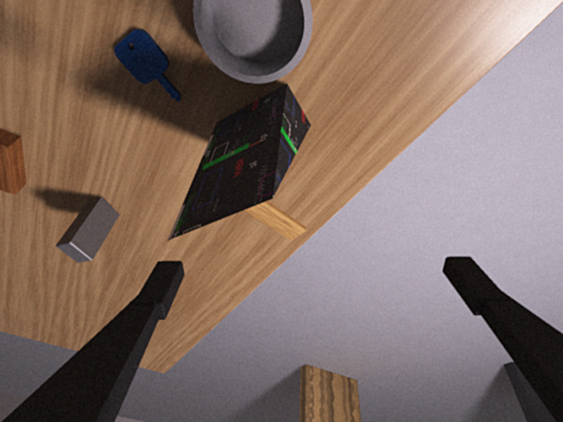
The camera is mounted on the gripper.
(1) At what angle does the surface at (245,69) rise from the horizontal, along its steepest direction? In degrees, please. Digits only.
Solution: 88
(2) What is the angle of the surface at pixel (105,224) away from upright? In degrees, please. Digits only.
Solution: 0
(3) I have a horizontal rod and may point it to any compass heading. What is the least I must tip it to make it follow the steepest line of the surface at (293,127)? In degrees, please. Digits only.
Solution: 90
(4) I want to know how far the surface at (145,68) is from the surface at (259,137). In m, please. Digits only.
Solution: 0.096
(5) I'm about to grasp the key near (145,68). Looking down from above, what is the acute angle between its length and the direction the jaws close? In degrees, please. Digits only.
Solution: 59
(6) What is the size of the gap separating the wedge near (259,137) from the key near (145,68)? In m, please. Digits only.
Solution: 0.028
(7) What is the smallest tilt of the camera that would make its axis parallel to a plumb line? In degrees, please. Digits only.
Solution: 44
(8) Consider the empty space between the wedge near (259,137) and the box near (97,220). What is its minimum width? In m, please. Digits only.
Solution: 0.140
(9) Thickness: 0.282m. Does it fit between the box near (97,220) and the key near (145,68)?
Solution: No.
